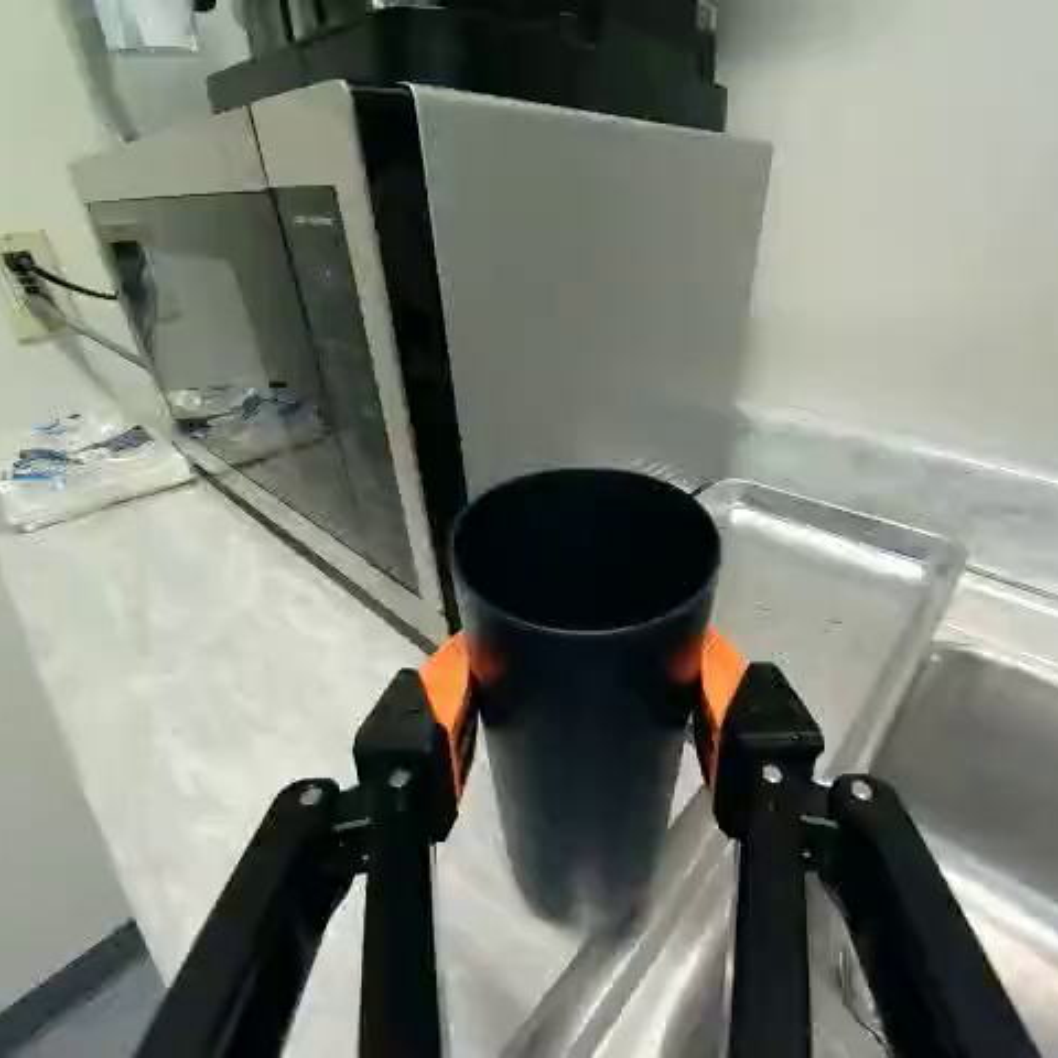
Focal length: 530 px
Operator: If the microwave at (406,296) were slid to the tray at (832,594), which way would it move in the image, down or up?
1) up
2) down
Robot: 2
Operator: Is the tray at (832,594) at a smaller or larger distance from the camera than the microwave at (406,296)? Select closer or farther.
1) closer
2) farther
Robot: 2
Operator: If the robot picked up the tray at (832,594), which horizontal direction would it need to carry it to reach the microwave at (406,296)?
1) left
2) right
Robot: 1
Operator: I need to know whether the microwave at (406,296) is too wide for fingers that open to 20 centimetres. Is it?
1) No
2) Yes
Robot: 2
